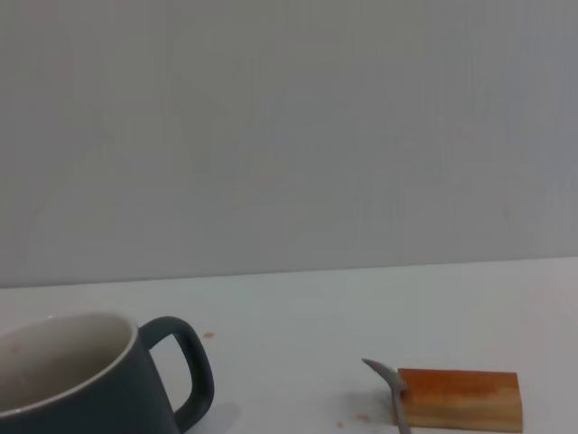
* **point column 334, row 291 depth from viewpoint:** 45.5 cm
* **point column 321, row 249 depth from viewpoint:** 49.4 cm
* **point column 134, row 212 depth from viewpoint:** 50.6 cm
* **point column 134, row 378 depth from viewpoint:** 21.7 cm
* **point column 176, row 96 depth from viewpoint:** 46.0 cm
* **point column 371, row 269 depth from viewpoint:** 49.1 cm
